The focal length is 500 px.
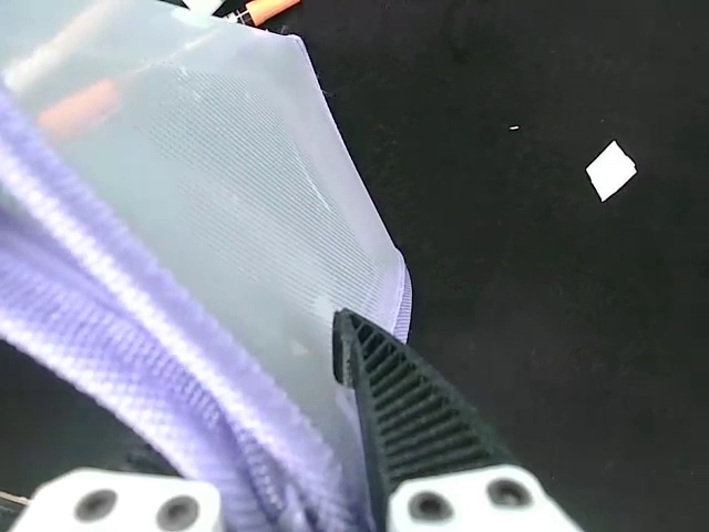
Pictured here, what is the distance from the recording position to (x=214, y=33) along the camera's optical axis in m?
0.22

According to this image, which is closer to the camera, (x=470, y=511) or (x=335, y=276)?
(x=470, y=511)

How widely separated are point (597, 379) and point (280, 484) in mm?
232

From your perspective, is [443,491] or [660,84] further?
[660,84]

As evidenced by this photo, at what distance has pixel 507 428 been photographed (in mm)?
278

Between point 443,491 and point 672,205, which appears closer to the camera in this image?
point 443,491

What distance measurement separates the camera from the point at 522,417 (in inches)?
10.91

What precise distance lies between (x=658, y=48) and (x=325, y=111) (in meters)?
0.17

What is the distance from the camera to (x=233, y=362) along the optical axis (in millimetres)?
101

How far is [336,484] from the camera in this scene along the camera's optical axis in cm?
10.3

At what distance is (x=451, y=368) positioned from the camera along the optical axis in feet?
0.89

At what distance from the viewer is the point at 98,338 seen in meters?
0.10

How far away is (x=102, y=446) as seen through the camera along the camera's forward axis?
0.27m

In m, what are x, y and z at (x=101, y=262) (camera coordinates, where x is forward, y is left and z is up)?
(0.097, 0.047, 0.000)

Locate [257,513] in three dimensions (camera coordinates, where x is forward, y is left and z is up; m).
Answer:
(0.093, 0.017, -0.046)

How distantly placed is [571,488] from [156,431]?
0.885 ft

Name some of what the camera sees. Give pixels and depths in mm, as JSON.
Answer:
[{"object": "pouch", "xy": [199, 167], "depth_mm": 191}]

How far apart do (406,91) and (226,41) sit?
8.8 cm
